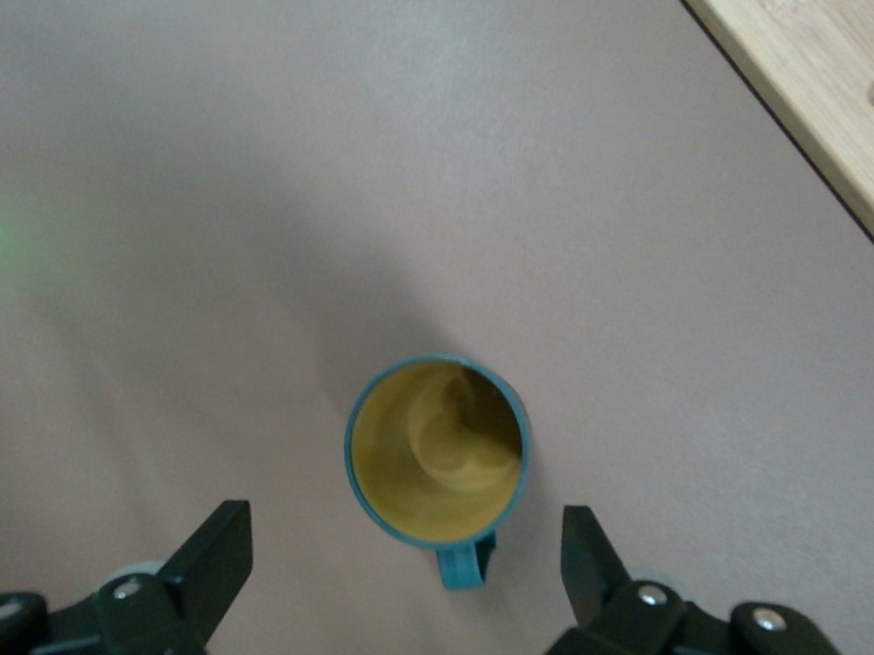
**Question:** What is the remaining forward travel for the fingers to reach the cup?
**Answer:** About 15.8 centimeters, forward only.

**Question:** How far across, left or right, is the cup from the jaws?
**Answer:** About 0.9 centimeters to the right, I think.

